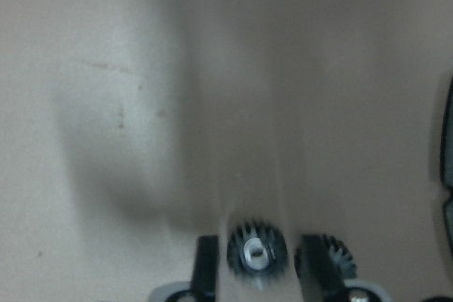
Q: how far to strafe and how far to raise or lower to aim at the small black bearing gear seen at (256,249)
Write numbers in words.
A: left: one millimetre / up: four millimetres
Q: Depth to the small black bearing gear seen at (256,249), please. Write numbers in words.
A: one hundred sixty-two millimetres
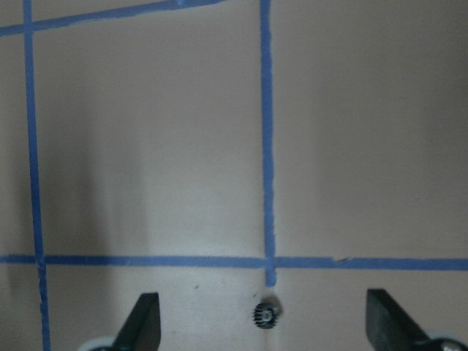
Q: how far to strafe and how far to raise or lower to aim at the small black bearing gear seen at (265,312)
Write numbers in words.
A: right: fifteen millimetres / down: eighty-two millimetres
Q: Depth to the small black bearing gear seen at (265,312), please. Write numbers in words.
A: three hundred eight millimetres
